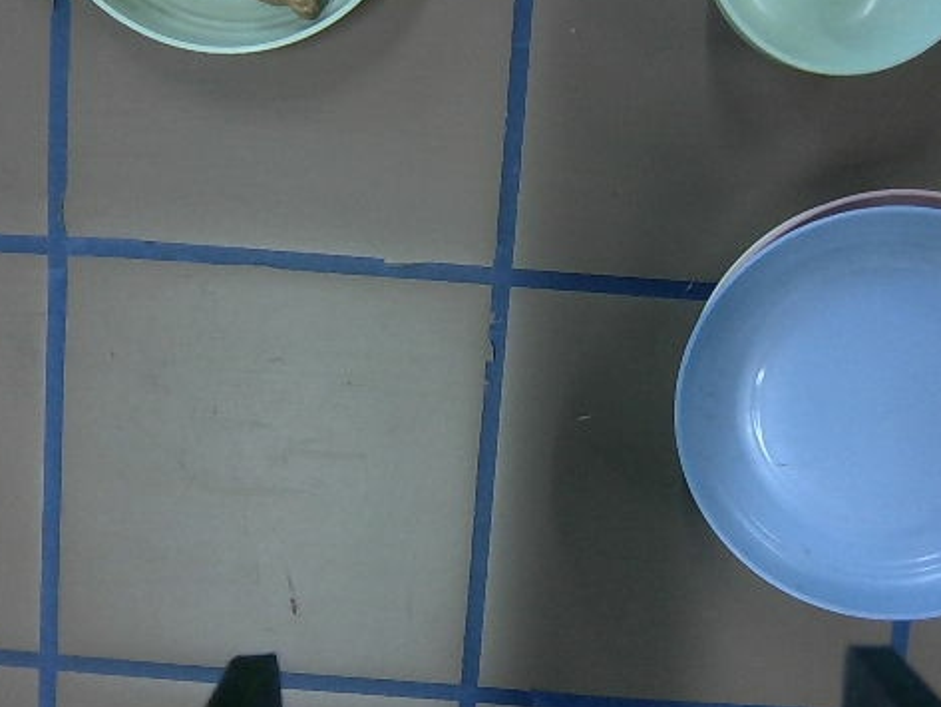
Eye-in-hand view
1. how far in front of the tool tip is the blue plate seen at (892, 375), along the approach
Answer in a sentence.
The blue plate seen at (892, 375) is 338 mm ahead.
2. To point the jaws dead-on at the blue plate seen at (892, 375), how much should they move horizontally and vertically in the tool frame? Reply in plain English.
207 mm to the right and 3 mm up in the tool frame.
